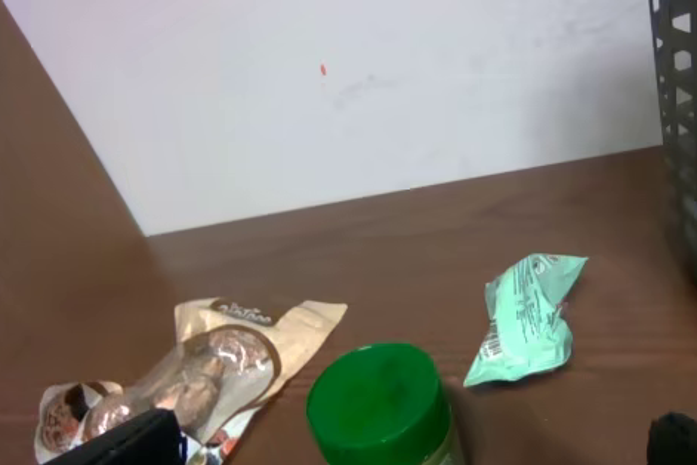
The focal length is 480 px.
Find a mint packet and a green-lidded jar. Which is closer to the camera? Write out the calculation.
Mint packet: pixel (526, 345), depth ≈ 29.3 cm
Green-lidded jar: pixel (382, 422), depth ≈ 21.2 cm
Depths: 21.2 < 29.3
Closer: green-lidded jar
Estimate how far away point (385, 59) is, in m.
0.553
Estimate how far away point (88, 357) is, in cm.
48.4
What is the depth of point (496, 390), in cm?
31.8
